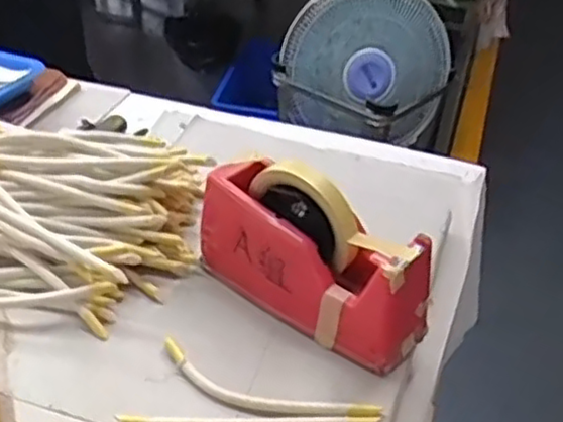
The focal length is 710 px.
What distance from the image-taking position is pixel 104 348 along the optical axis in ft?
1.798

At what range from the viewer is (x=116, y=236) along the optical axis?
610mm

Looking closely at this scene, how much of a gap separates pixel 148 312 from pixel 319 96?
1181mm

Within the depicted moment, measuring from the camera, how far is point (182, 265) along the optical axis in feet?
2.036

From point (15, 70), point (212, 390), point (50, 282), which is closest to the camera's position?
point (212, 390)

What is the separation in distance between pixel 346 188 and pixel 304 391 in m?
0.311

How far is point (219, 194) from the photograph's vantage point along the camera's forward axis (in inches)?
22.88

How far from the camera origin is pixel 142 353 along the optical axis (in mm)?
542

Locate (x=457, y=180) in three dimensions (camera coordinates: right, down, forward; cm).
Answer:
(19.6, -3.1, 79.9)

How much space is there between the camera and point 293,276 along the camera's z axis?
54.8cm

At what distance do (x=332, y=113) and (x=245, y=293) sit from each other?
1.150 meters

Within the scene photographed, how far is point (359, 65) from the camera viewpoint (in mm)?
1714

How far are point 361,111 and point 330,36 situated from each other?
0.209m

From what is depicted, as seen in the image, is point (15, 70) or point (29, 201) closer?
point (29, 201)

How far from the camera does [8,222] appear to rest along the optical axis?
1.949ft

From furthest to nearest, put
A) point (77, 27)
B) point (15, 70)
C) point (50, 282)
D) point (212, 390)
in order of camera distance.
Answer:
point (77, 27), point (15, 70), point (50, 282), point (212, 390)

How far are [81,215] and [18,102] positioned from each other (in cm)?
39.5

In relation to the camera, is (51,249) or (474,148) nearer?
(51,249)

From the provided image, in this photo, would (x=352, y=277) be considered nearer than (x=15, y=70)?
Yes

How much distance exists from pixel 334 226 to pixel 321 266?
31mm

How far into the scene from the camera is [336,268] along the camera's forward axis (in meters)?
0.558

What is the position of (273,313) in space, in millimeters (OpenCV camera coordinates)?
(-6, 86, 583)

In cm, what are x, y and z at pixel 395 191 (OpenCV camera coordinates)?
(12.4, -1.9, 78.5)
